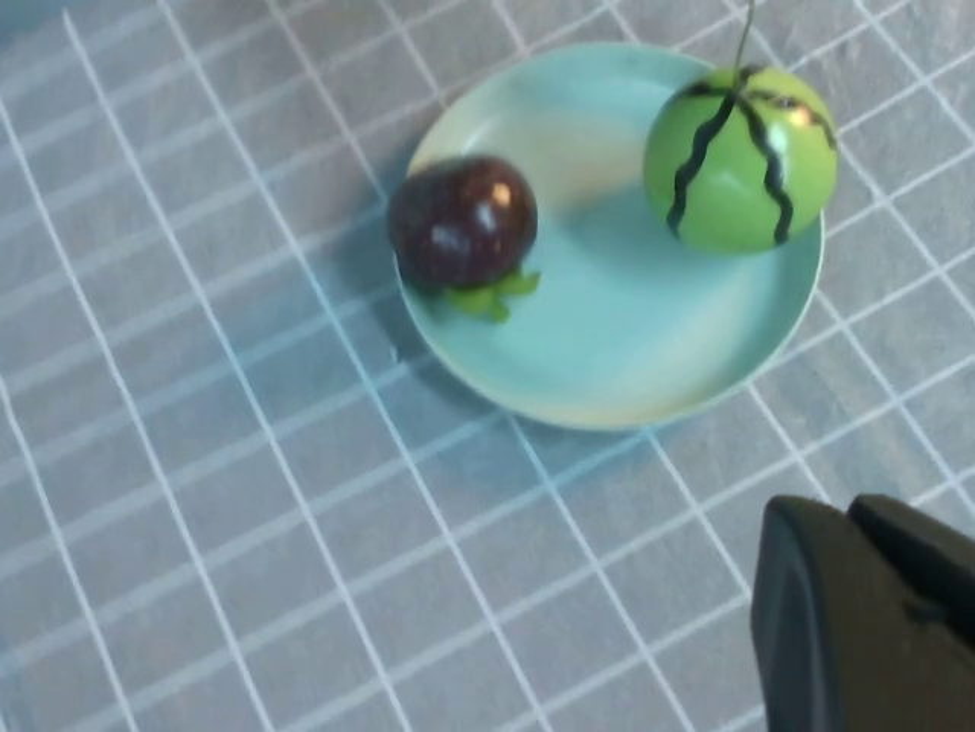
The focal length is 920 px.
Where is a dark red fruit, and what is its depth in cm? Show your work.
Pixel: (462, 220)
Edges: (387, 230), (537, 215)
Size in pixels = sqrt((537 - 387)^2 + (230 - 215)^2) = 151 px
True size ≈ 7.0 cm
Depth = focal length * true size / size in pixels = 920 * 7.0 / 151 = 42.6 cm
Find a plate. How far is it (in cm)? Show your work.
Pixel: (642, 328)
Edges: (480, 85), (713, 403)
Size in pixels = sqrt((713 - 480)^2 + (403 - 85)^2) = 394 px
True size ≈ 19.8 cm
Depth = focal length * true size / size in pixels = 920 * 19.8 / 394 = 46.2 cm
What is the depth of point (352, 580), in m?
0.418
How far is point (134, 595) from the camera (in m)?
0.431
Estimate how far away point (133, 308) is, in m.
0.478
